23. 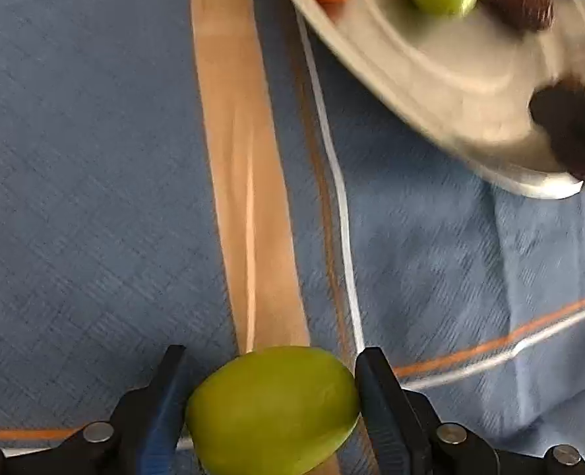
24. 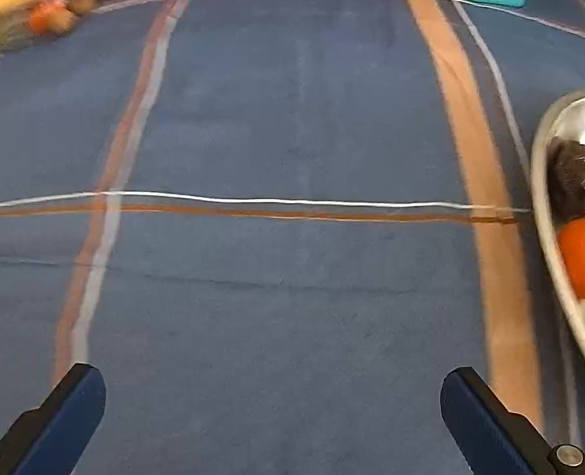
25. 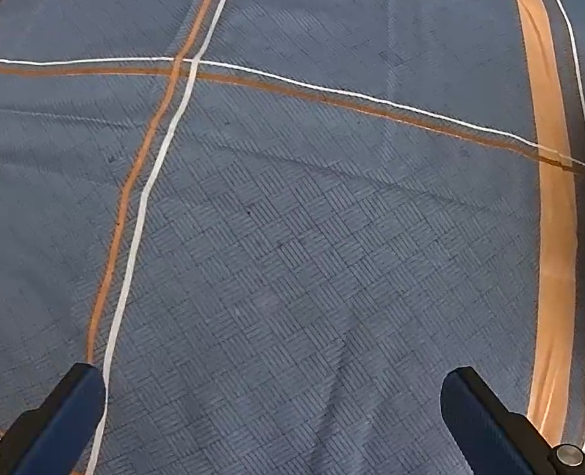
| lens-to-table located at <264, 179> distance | 18.0 cm |
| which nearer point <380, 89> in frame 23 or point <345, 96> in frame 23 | point <380, 89> in frame 23 |
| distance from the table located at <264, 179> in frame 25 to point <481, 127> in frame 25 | 11.9 cm |
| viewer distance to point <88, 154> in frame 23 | 12.3 cm |
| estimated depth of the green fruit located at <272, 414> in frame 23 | 9.5 cm |
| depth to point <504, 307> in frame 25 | 16.8 cm |
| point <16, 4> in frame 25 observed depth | 21.6 cm |
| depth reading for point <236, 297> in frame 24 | 18.2 cm |
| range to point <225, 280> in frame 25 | 16.7 cm |
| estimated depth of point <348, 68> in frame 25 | 20.0 cm |
